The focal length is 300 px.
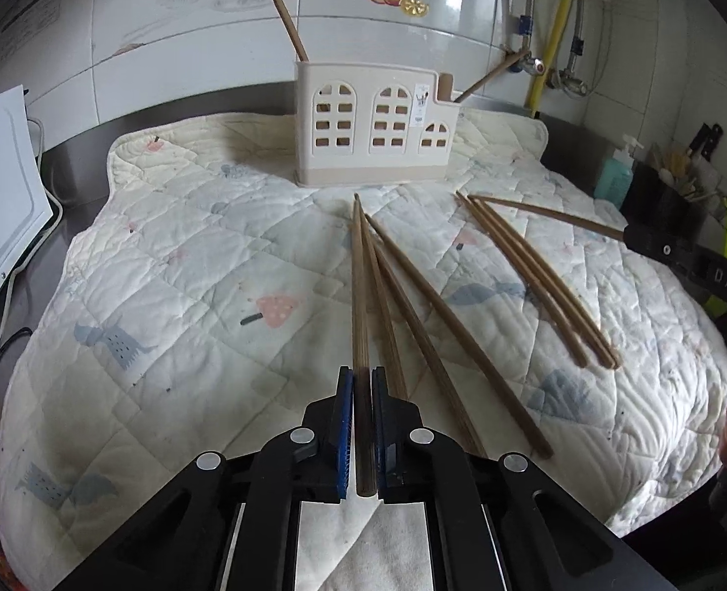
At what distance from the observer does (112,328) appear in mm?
162

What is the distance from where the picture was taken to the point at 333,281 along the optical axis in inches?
8.31

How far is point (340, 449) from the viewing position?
0.241ft

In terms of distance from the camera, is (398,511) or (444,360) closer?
(398,511)

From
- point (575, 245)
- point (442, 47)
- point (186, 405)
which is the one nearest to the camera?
point (186, 405)

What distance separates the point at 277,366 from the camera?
0.526 ft

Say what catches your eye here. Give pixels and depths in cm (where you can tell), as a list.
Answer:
- quilted mat [188, 276]: 20.5 cm
- chopstick [549, 213]
- cream house-shaped utensil holder [376, 128]: 29.3 cm

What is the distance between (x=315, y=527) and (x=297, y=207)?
10.43 inches

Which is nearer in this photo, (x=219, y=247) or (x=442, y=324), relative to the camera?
(x=442, y=324)

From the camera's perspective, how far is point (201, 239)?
24.0cm

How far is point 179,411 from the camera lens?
0.13 meters

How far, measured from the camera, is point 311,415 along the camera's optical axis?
9.0 cm

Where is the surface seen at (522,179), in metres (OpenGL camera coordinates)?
(0.260, 0.190, -0.423)

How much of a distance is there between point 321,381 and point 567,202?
1.480ft

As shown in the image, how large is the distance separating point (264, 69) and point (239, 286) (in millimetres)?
357

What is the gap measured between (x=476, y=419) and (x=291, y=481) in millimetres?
116

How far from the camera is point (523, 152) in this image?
505 mm

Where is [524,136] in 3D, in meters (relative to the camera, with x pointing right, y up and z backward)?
(0.318, 0.315, -0.480)
